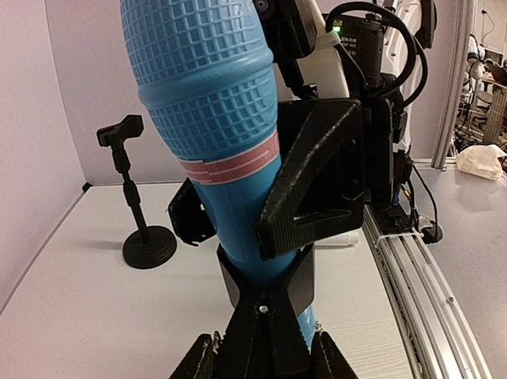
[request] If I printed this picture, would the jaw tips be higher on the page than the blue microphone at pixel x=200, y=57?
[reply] No.
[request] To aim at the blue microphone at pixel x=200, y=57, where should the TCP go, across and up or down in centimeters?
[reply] 1.6cm to the left, 9.2cm up.
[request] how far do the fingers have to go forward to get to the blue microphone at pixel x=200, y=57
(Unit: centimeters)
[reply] Approximately 1.5cm.
